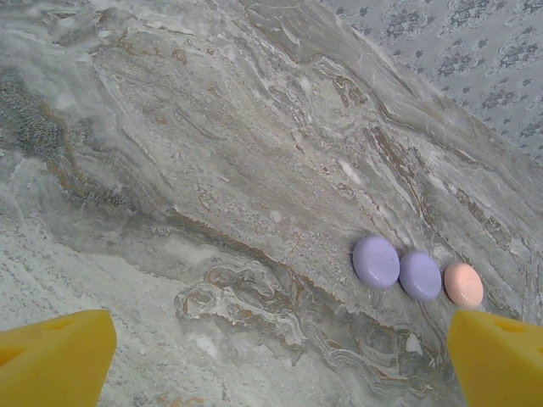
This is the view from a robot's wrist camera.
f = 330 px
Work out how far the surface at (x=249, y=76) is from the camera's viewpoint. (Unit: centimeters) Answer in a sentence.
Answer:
The distance between the lens and the surface at (x=249, y=76) is 33.3 cm.
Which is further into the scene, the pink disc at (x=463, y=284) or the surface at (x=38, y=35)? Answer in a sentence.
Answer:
Between the pink disc at (x=463, y=284) and the surface at (x=38, y=35), the more distant from the lens is the pink disc at (x=463, y=284).
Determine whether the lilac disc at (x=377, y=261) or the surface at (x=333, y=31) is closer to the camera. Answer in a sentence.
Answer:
Out of the lilac disc at (x=377, y=261) and the surface at (x=333, y=31), closest to the camera is the lilac disc at (x=377, y=261).
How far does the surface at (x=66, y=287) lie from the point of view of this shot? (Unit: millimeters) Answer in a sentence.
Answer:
In camera coordinates, the surface at (x=66, y=287) has a depth of 192 mm.
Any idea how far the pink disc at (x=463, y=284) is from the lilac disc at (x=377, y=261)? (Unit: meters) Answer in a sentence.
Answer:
The estimated distance from the lilac disc at (x=377, y=261) to the pink disc at (x=463, y=284) is 0.125 m.
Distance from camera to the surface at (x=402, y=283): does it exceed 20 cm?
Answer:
Yes.
